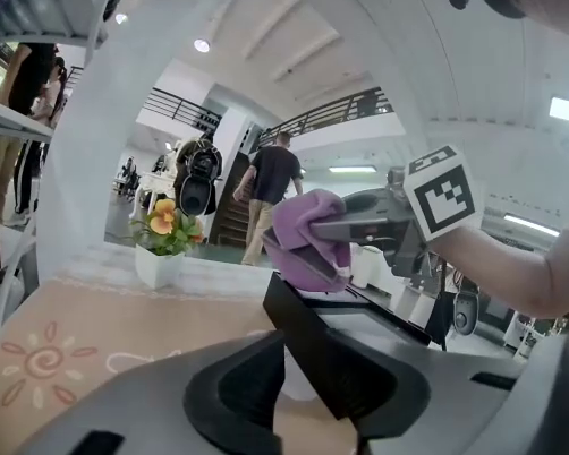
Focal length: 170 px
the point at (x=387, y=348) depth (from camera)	6 cm.
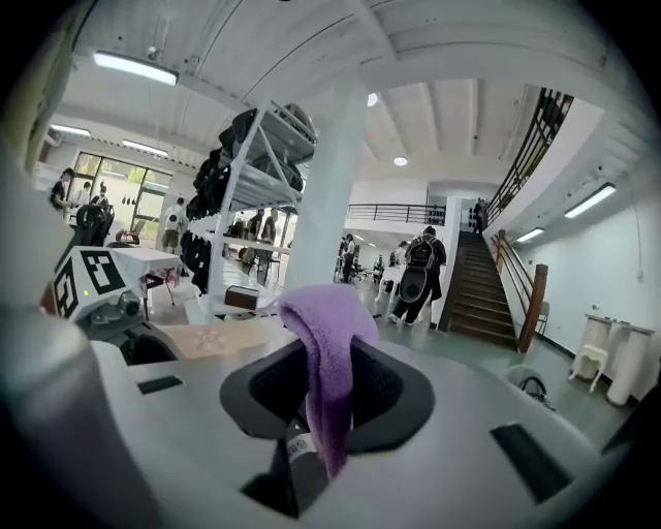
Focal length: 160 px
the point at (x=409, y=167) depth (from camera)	491 cm.
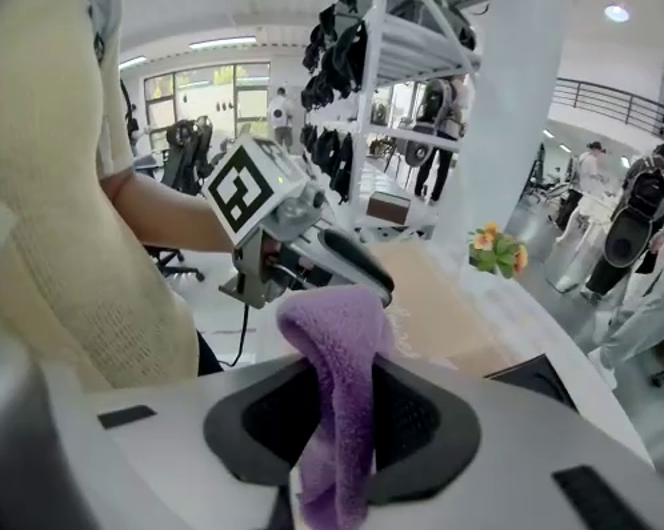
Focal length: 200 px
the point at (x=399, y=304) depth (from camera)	34 cm.
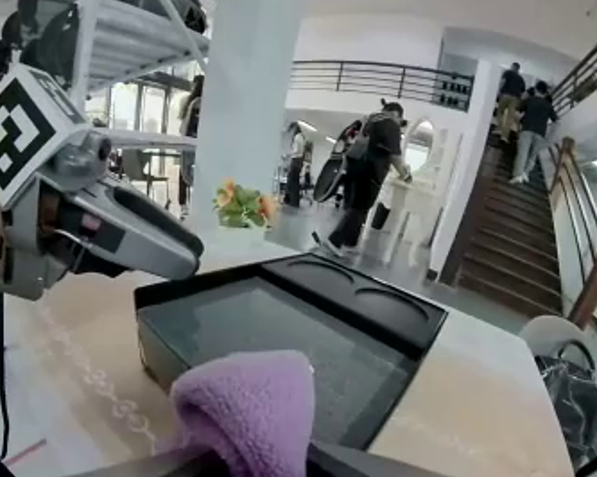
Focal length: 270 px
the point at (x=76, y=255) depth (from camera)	17 cm.
